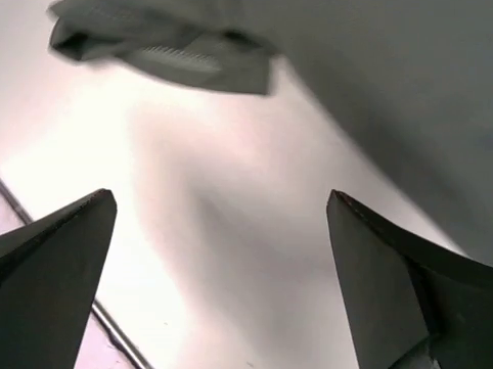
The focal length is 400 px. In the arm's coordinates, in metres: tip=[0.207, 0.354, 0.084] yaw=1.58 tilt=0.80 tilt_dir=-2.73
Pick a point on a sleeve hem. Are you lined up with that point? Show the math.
Sleeve hem: at (166, 51)
Where the gripper would land if it went straight down: (275, 166)
Offset right in the picture ≈ -0.061 m
Offset up in the picture ≈ 0.060 m
Picture right, in the arm's axes = (cos(yaw), sin(yaw)) = (cos(1.58), sin(1.58)) = (-0.009, 1.000)
Picture up, in the arm's axes = (-sin(yaw), cos(yaw)) = (-1.000, -0.009)
Move = offset right · picture right + offset up · picture up = -0.061 · (-0.009, 1.000) + 0.060 · (-1.000, -0.009) = (-0.059, -0.062) m
Goal = tip + move = (0.207, 0.354) + (-0.059, -0.062) = (0.148, 0.292) m
Length of the move = √((-0.059)² + (-0.062)²) = 0.086 m
Lined up (within 0.02 m)? 0.086 ≥ 0.02, so no
